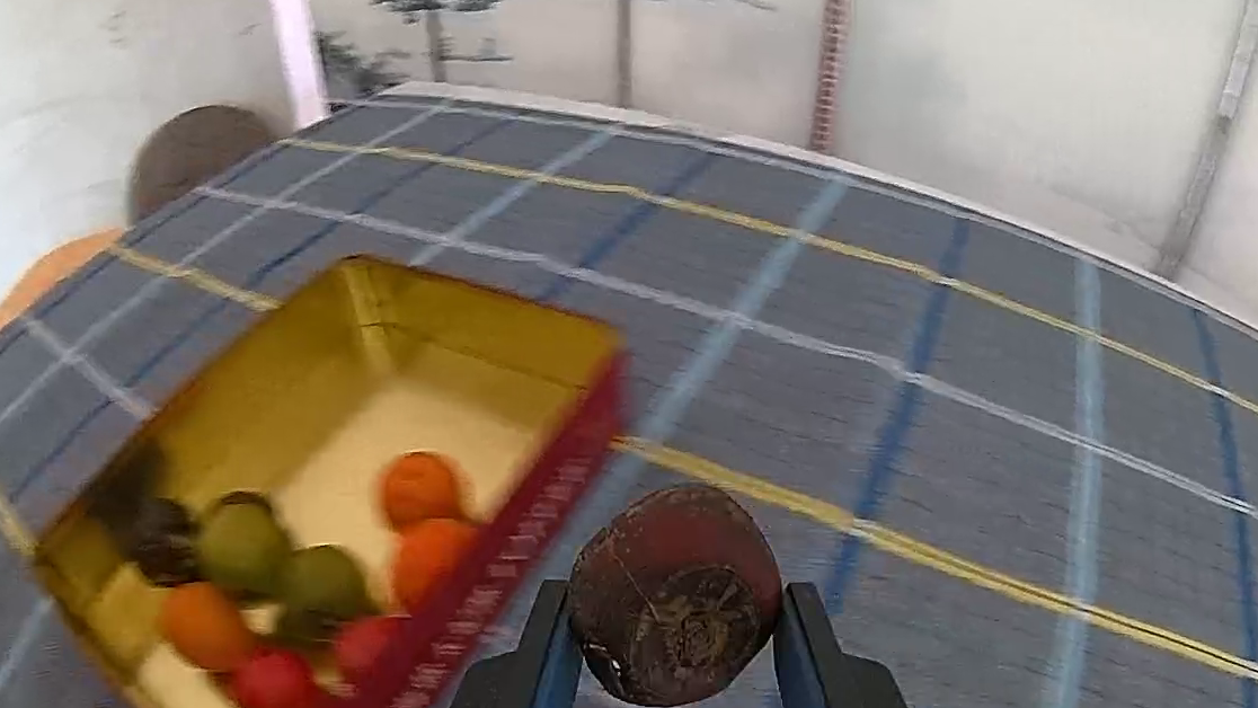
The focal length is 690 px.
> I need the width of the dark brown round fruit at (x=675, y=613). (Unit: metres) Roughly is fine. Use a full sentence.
The span of the dark brown round fruit at (x=675, y=613) from edge to edge is 0.04 m.
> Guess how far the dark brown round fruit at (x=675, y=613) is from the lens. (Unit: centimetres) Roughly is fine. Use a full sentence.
The range from the camera to the dark brown round fruit at (x=675, y=613) is 10 cm.
